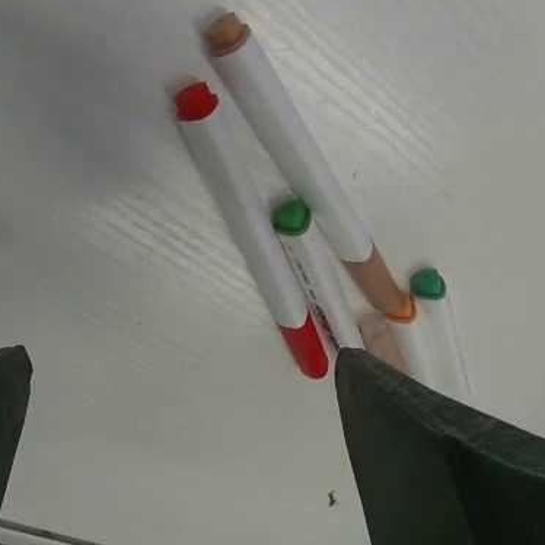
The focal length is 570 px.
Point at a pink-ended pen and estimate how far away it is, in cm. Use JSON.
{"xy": [204, 126], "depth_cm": 16.6}
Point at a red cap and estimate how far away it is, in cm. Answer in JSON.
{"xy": [305, 344], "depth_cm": 21.9}
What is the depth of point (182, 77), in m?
0.162
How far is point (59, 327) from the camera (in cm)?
19.6
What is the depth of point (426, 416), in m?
0.095
